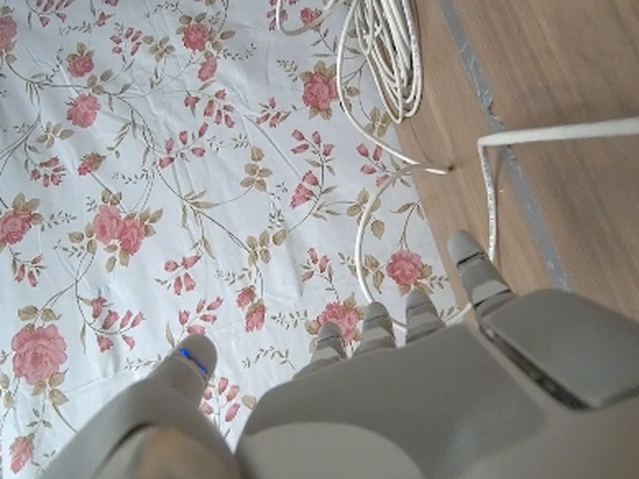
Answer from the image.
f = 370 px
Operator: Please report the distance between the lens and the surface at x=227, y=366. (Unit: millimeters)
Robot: around 502mm
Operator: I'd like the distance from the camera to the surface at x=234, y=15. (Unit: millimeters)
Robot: around 643mm
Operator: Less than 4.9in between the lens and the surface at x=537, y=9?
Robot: no
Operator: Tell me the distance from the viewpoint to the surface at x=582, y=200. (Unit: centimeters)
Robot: around 19.4cm
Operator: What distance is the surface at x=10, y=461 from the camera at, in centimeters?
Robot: around 48.8cm
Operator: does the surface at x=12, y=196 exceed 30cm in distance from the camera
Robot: yes
